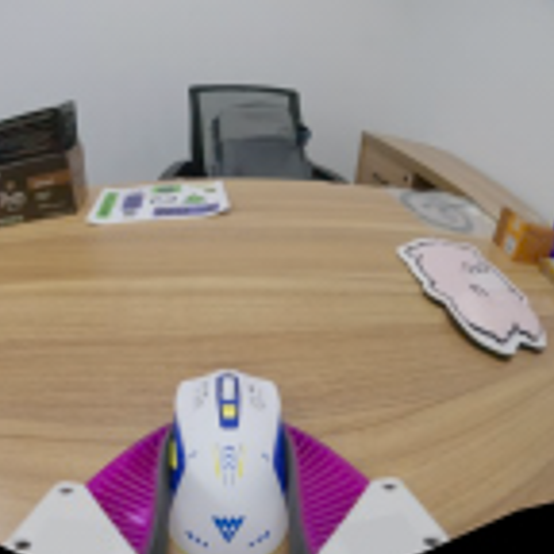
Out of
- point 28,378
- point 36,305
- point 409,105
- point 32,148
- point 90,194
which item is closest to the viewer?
point 28,378

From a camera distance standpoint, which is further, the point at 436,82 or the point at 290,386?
the point at 436,82

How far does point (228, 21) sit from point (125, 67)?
0.544 meters

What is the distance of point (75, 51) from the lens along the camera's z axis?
1.117m

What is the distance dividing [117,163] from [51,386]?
1.592 meters

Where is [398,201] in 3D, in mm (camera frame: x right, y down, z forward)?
(230, -141, 593)

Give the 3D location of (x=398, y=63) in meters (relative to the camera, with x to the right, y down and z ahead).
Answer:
(0.732, -1.190, 1.499)

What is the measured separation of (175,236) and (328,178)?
2.873 ft

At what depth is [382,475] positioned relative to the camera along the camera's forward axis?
0.585 feet

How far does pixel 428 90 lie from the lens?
1.458m

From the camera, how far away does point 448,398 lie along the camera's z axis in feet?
0.763

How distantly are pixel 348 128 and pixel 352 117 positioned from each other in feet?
0.232

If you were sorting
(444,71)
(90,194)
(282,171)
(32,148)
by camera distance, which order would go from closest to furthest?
(32,148), (90,194), (282,171), (444,71)

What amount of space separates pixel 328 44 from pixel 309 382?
1745 millimetres

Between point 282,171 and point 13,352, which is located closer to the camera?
point 13,352

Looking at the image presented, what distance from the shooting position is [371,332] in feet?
0.941

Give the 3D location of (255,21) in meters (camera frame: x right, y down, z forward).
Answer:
(-0.034, -1.243, 1.270)

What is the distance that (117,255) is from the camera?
13.50 inches

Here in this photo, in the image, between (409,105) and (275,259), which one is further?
(409,105)

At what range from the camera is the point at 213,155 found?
110.7 cm

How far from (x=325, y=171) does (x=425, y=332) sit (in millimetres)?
965

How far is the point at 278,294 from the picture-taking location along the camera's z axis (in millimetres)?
317

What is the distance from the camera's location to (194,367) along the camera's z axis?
233 mm
